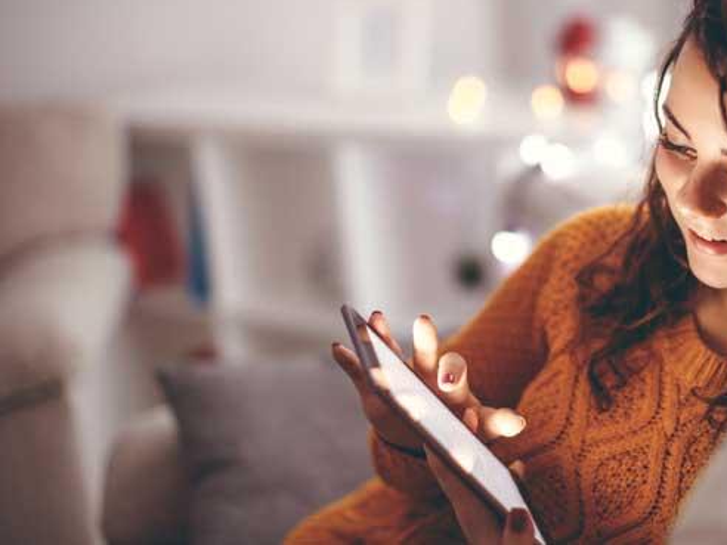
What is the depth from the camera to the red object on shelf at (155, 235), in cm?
272.3
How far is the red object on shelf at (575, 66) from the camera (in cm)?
250.0
